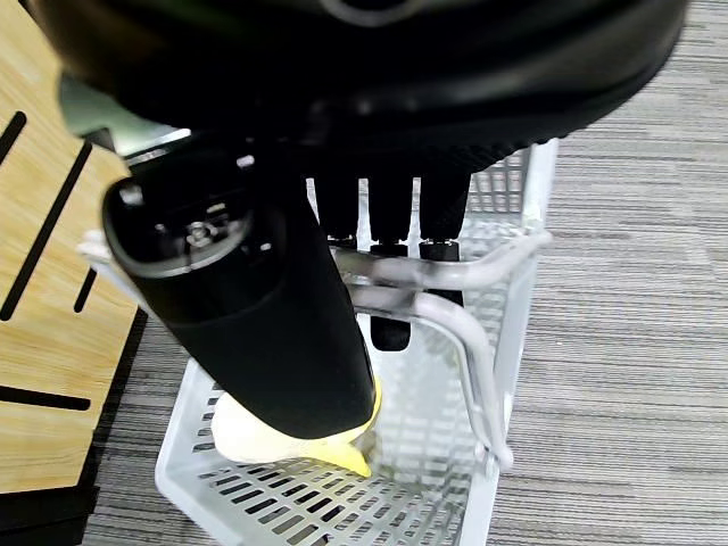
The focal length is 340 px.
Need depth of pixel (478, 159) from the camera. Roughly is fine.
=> 0.07 m
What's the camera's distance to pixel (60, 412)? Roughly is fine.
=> 0.47 m
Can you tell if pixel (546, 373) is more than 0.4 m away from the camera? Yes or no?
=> yes
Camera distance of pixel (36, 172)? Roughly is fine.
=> 0.44 m
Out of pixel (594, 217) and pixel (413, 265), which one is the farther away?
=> pixel (594, 217)
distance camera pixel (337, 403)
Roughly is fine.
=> 0.09 m
